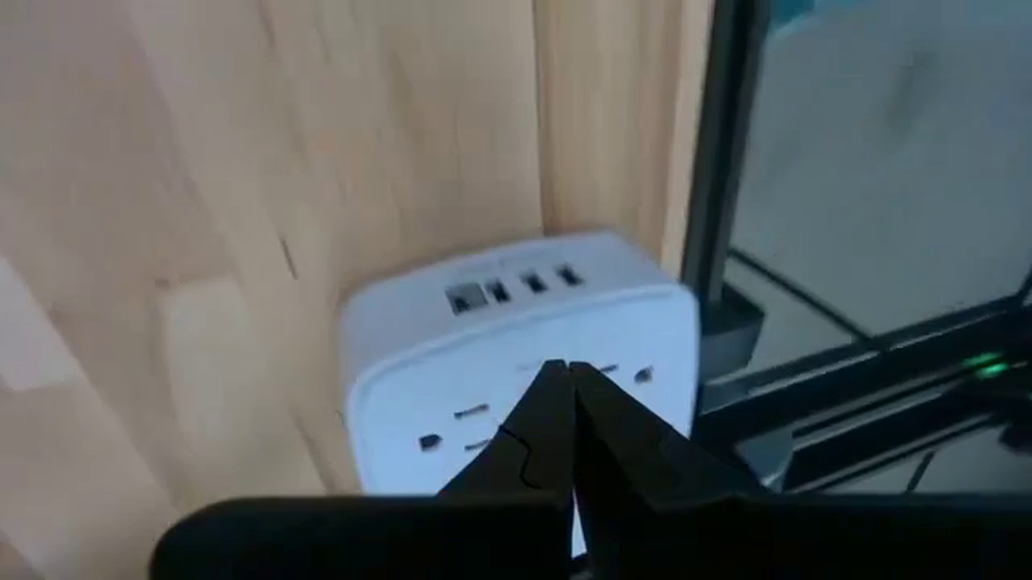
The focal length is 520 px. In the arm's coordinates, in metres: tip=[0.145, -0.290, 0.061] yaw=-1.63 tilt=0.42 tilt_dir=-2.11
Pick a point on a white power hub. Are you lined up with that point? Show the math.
White power hub: at (516, 363)
Going straight down, the gripper lands at: (456, 228)
Gap right in the image ≈ 0.006 m
Gap up in the image ≈ -0.029 m
Image right, in the arm's axes = (cos(yaw), sin(yaw)) = (cos(-1.63), sin(-1.63)) = (-0.059, -0.998)
Image up, in the arm's axes = (-sin(yaw), cos(yaw)) = (0.998, -0.059)
Move = gap right · image right + gap up · image up = 0.006 · (-0.059, -0.998) + (-0.029) · (0.998, -0.059) = (-0.029, -0.004) m
Goal = tip + move = (0.145, -0.290) + (-0.029, -0.004) = (0.116, -0.294) m
Distance to move = √((-0.029)² + (-0.004)²) = 0.029 m
Lined up (within 0.02 m)? 0.029 ≥ 0.02, so no
